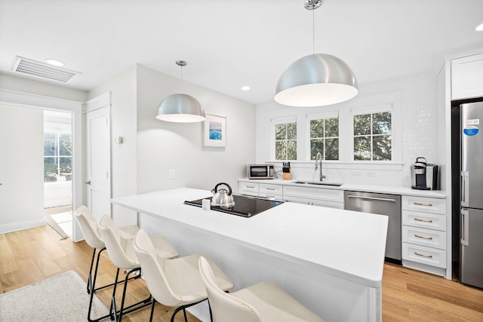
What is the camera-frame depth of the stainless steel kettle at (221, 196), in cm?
194.4
